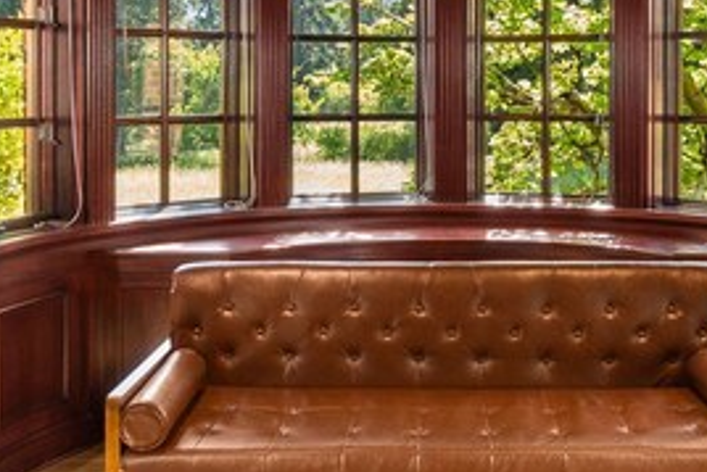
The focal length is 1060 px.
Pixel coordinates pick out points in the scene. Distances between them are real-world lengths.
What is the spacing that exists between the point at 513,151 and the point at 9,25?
2573 millimetres

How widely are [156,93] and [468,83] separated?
1.60m

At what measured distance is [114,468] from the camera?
297cm

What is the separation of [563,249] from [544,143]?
2.78 feet

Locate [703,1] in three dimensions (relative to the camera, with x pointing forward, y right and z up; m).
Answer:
(4.97, 1.71, 1.15)

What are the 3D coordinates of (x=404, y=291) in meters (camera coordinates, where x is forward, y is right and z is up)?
(3.64, 0.18, -0.18)

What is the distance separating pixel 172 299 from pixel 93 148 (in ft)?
4.61

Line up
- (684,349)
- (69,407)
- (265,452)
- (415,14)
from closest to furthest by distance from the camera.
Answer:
(265,452), (684,349), (69,407), (415,14)

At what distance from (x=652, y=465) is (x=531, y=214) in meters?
2.64

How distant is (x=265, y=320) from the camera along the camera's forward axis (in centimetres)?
365

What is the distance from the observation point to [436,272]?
144 inches

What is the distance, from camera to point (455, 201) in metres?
5.59

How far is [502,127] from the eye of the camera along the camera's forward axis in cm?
558

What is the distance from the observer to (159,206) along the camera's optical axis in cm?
521

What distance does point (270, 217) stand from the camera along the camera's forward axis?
5.45 m

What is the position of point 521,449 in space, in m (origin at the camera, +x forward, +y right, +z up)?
(2.95, 0.46, -0.58)

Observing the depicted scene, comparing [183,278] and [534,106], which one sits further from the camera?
[534,106]

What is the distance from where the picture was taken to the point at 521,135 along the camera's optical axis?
556cm

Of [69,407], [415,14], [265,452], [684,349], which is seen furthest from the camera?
[415,14]

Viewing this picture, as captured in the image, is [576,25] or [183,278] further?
[576,25]

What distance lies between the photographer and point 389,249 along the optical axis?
16.6 ft

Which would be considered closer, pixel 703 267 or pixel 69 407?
pixel 703 267

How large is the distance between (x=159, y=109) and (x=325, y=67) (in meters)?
0.92
